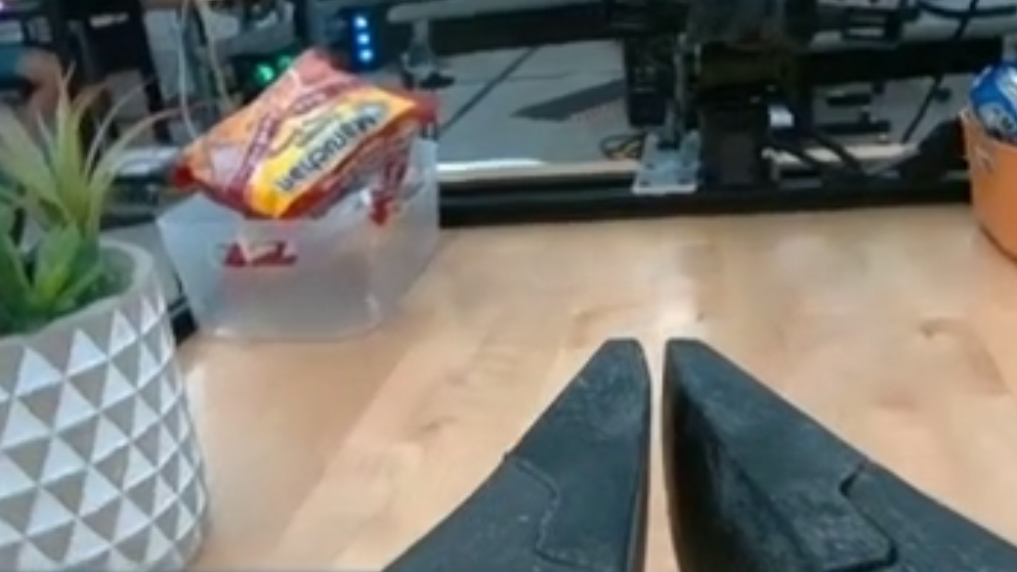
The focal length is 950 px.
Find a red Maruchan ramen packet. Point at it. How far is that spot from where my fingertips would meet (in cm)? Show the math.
Where the fingertips would meet: at (663, 395), depth ≈ 11.0 cm
Red Maruchan ramen packet: at (312, 145), depth ≈ 60.0 cm
Forward = object depth - fingertip depth = 60.0 - 11.0 = 49.0 cm
Right of the fingertips ≈ -17.6 cm
Down from the fingertips ≈ -7.2 cm
Total distance = √(forward² + right² + down²) = √(49.0² + (-17.6)² + (-7.2)²) = 52.6 cm
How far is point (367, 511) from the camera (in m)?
0.422
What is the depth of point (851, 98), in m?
1.141
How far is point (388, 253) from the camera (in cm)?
62.0
